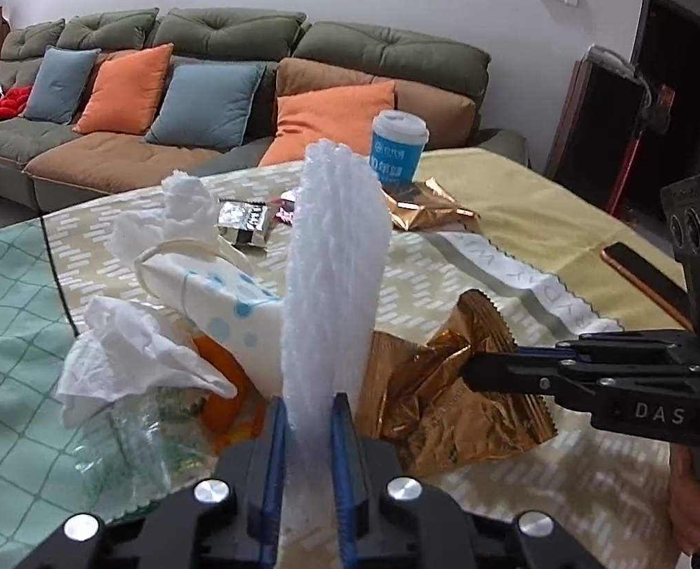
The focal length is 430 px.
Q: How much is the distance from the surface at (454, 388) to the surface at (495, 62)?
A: About 1.58 meters
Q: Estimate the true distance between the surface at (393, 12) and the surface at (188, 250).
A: About 1.62 meters
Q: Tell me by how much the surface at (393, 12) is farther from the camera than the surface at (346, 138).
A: About 0.20 meters
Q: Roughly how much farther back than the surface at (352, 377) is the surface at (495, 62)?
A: About 1.27 meters
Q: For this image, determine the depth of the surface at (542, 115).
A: About 1.43 meters
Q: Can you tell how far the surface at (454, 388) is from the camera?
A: About 0.19 meters
